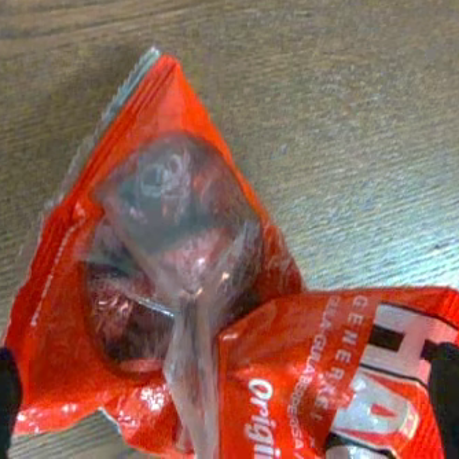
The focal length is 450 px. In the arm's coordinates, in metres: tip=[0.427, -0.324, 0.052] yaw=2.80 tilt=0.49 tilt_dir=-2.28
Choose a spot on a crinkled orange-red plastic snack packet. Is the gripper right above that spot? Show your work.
Crinkled orange-red plastic snack packet: at (158, 281)
Where the gripper would land: (219, 363)
Gap right in the picture ≈ -0.014 m
Gap up in the picture ≈ 0.017 m
Picture right, in the arm's axes = (cos(yaw), sin(yaw)) = (cos(2.80), sin(2.80)) = (-0.942, 0.335)
Picture up, in the arm's axes = (-sin(yaw), cos(yaw)) = (-0.335, -0.942)
Move = gap right × picture right + gap up × picture up = -0.014 × (-0.942, 0.335) + 0.017 × (-0.335, -0.942) = (0.007, -0.021) m
Goal = tip + move = (0.427, -0.324) + (0.007, -0.021) = (0.434, -0.345) m
Length of the move = √(0.007² + (-0.021)²) = 0.022 m
Lined up (within 0.02 m)? 0.022 ≥ 0.02, so no
